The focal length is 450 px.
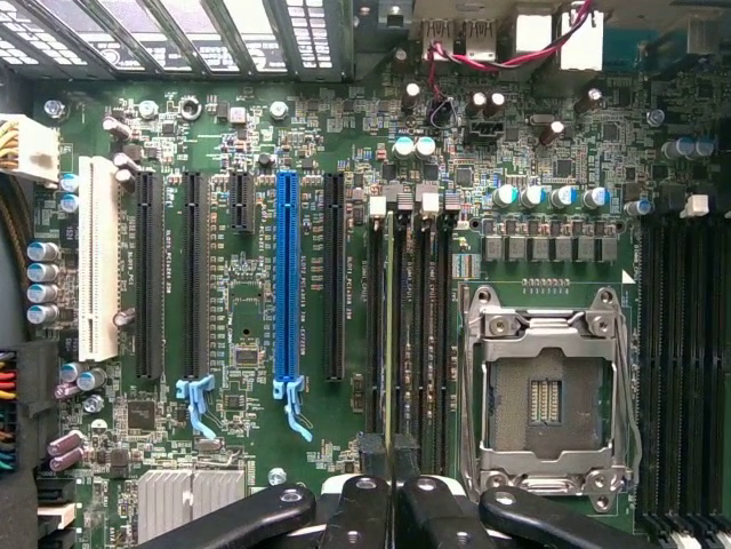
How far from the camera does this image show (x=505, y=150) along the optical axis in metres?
0.203

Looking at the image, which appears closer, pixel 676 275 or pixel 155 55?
pixel 155 55

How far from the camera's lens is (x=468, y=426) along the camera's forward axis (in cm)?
20.0

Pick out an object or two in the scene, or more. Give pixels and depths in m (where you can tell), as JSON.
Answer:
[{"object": "silver CPU socket", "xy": [548, 395], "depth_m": 0.203}, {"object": "ram", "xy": [390, 332]}]

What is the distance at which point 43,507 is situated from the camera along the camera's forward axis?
0.649ft

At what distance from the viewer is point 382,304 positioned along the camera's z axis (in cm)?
20.1

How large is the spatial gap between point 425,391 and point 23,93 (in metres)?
0.223

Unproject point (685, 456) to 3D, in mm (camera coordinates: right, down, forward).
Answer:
(147, 81, 203)

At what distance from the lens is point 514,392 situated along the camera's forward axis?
0.662ft

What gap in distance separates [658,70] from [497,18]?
0.266 feet

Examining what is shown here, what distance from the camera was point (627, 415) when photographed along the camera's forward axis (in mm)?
203

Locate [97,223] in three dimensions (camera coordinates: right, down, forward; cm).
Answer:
(-11.3, -2.4, 18.9)

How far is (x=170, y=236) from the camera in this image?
0.201 meters

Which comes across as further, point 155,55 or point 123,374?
point 123,374

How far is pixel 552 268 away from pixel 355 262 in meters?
0.089

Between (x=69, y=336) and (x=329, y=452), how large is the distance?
12.8 cm

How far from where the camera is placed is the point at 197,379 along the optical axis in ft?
0.639

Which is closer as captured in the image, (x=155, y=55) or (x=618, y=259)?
(x=155, y=55)
